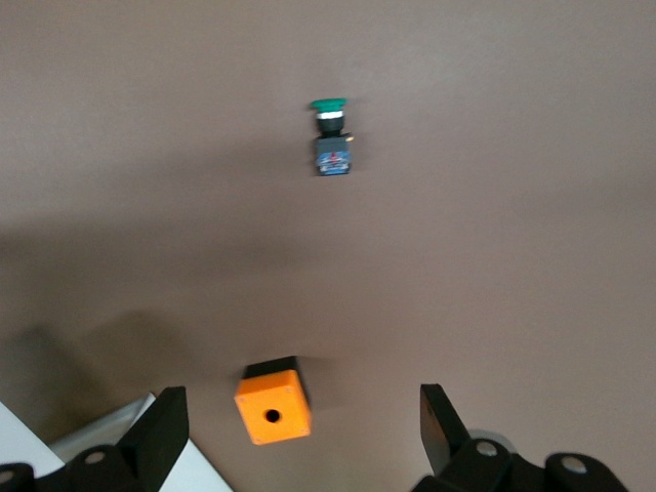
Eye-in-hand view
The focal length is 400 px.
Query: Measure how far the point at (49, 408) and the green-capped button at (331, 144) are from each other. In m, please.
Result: Roughly 0.547 meters
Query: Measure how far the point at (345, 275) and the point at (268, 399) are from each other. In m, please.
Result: Roughly 0.178 meters
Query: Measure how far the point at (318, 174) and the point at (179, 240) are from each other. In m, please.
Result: Roughly 0.187 meters
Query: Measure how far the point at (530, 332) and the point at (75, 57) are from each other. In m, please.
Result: Roughly 0.628 meters
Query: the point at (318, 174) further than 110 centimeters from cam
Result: No
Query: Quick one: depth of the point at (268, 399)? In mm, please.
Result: Roughly 481 millimeters
